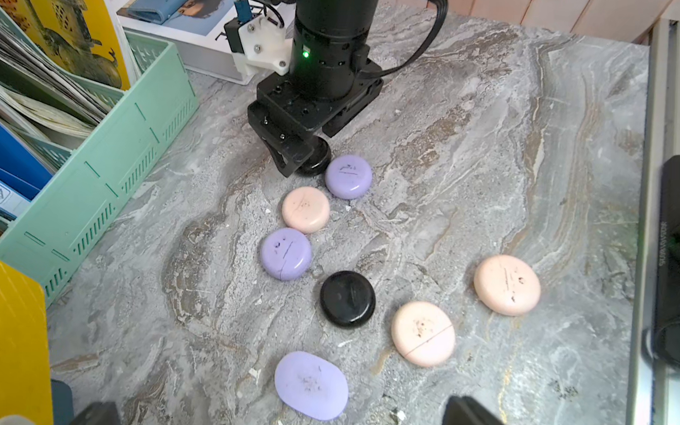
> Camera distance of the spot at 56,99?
approximately 12.3 inches
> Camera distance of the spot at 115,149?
approximately 13.0 inches
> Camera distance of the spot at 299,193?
approximately 14.0 inches
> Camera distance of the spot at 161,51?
approximately 14.8 inches
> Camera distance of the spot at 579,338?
approximately 12.7 inches
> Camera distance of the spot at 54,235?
approximately 11.4 inches
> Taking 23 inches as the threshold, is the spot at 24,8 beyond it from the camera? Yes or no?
no
